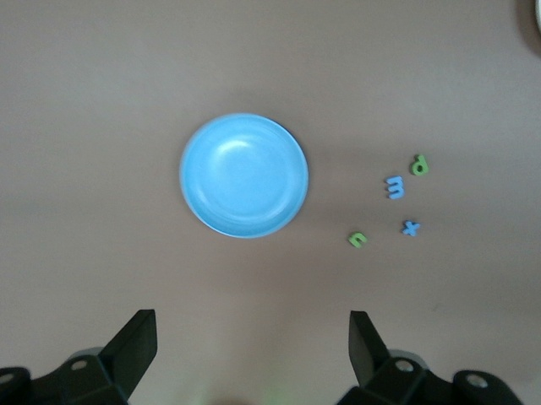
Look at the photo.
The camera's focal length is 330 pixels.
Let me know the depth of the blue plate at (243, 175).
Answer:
Looking through the camera, the blue plate at (243, 175) is about 21.3 inches away.
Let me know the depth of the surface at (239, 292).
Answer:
Looking through the camera, the surface at (239, 292) is about 23.7 inches away.
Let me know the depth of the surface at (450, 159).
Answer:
Looking through the camera, the surface at (450, 159) is about 21.7 inches away.
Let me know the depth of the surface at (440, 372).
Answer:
Looking through the camera, the surface at (440, 372) is about 26.2 inches away.
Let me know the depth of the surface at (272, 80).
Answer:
Looking through the camera, the surface at (272, 80) is about 20.0 inches away.
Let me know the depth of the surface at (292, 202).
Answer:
Looking through the camera, the surface at (292, 202) is about 21.3 inches away.
